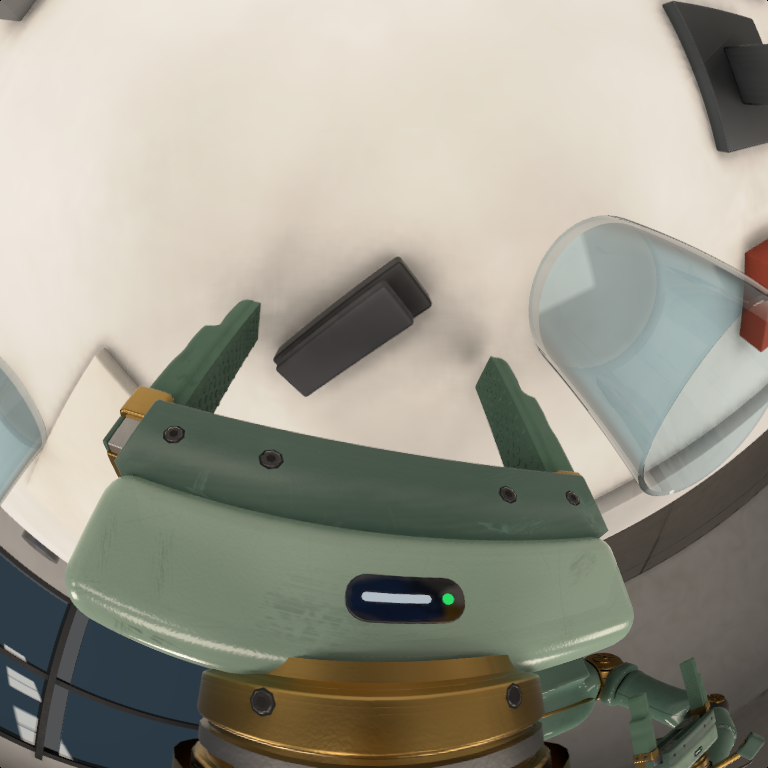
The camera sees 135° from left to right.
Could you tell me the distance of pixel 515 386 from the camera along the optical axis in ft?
0.44

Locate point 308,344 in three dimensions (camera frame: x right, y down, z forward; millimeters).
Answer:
(-33, -18, 142)

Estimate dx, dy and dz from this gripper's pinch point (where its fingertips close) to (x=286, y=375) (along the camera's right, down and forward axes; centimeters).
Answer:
(-4.2, 1.4, -0.1)

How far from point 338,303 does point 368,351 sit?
27 millimetres

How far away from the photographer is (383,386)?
184 mm

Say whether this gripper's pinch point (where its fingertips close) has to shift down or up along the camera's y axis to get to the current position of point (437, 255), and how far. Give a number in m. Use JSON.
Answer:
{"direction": "up", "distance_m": 0.042}

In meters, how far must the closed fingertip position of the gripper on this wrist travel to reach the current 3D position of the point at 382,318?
0.02

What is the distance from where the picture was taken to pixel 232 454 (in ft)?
0.18

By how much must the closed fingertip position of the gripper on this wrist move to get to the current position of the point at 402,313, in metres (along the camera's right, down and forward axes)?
(0.012, -0.012, -0.018)

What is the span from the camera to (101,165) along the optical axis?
99mm

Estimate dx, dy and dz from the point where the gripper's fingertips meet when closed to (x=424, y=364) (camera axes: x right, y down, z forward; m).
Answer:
(0.026, 0.007, 0.025)

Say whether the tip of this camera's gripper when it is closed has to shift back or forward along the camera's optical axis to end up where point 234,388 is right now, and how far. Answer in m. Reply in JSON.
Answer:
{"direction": "forward", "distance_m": 0.032}

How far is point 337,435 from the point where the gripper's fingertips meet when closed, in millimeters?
79

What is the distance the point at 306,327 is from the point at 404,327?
5.0cm

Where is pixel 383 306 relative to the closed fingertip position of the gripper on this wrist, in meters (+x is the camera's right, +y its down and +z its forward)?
(0.004, -0.014, -0.020)

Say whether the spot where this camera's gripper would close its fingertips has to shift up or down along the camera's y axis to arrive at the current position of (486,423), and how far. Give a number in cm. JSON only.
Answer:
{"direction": "down", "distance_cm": 4.3}

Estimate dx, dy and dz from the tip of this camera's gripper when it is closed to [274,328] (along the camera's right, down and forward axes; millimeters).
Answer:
(-53, -11, 11)

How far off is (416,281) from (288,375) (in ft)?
0.24

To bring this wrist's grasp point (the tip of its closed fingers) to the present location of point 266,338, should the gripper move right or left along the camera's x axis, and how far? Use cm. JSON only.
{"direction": "left", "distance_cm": 5.9}

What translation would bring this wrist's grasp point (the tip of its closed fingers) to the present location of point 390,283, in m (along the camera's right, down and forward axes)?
(0.007, -0.025, -0.015)
